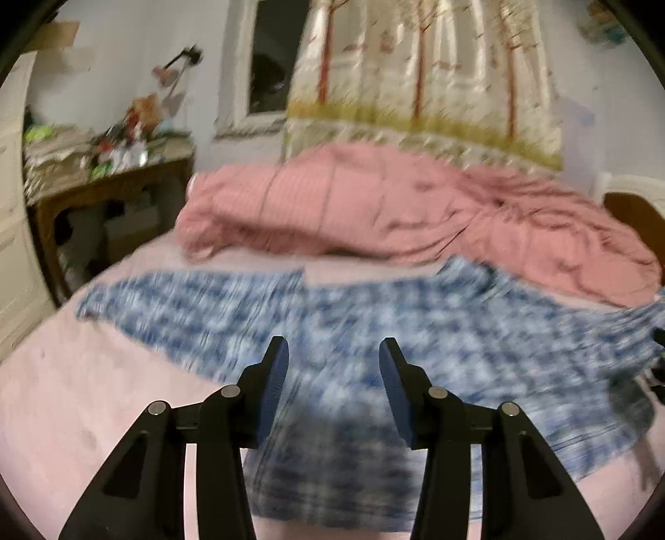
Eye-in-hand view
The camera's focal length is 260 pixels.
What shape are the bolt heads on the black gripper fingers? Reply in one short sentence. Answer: The bolt heads are round.
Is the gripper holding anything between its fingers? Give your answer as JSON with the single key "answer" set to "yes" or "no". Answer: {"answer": "no"}
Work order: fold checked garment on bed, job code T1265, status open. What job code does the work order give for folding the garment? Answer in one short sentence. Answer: The job code is T1265.
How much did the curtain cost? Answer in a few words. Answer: Can't tell from the photo.
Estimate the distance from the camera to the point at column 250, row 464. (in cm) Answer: 15.4
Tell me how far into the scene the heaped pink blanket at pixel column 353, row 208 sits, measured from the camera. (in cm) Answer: 48.2
